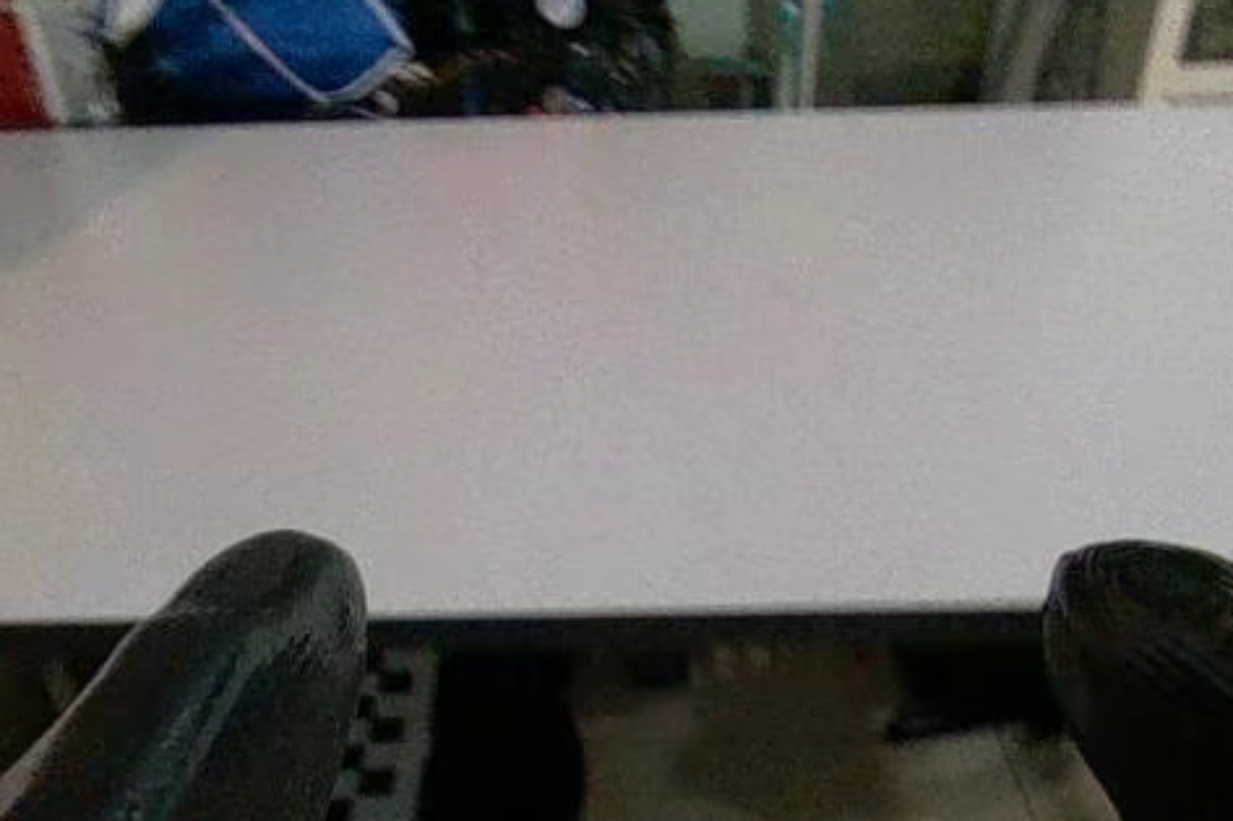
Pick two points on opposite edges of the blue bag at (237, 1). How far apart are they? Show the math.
Actual span ~ 24.6 cm
Opposite edges: (105, 1), (389, 1)
Apparent span = 389 - 105 = 284 px
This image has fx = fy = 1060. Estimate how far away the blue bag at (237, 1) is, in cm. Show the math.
Distance = focal length * actual span / apparent span = 1060 * 24.6 / 284 = 91.8 cm
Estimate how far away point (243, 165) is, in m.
0.814
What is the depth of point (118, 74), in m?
0.968
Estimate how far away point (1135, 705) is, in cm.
8.4
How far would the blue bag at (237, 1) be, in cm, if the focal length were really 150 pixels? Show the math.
Distance = focal length * actual span / apparent span = 150 * 24.6 / 284 = 13.0 cm
